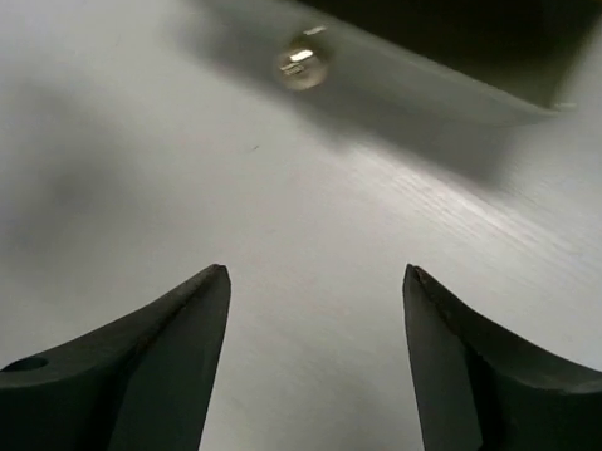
From where the picture was taken, pixel (x=260, y=45) is about 0.295 metres away.
Pixel (x=307, y=104) lies at roughly 0.284 metres from the camera.
The photo places pixel (x=264, y=176) at a depth of 0.287 metres.
The camera sees pixel (x=172, y=305) at a depth of 0.110 metres.
From the camera's viewpoint, the farther of pixel (x=5, y=290) and pixel (x=390, y=152) is pixel (x=5, y=290).
